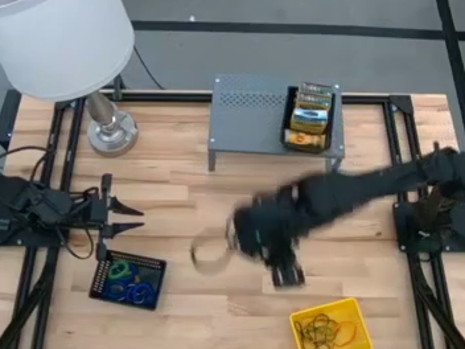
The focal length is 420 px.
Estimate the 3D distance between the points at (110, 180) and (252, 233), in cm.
39.5
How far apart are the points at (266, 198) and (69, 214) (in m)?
0.44
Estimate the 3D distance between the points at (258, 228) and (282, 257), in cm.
13.5
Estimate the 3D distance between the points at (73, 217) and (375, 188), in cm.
58.9
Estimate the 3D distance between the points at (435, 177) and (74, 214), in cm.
66.8
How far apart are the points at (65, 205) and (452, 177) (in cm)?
66.0
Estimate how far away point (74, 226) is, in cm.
86.8
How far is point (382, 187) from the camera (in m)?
0.61
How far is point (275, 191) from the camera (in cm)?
79.3
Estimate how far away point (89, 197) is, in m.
0.83
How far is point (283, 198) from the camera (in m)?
0.64
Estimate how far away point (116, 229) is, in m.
0.88
